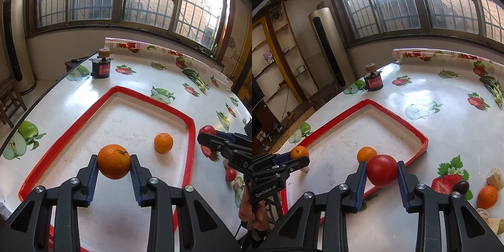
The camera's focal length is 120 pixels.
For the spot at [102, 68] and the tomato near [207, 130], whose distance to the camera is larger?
The spot at [102, 68] is the farther one.
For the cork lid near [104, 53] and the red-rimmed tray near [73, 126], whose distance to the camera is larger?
The cork lid is the farther one.
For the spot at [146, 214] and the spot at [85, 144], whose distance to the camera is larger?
The spot at [85, 144] is the farther one.
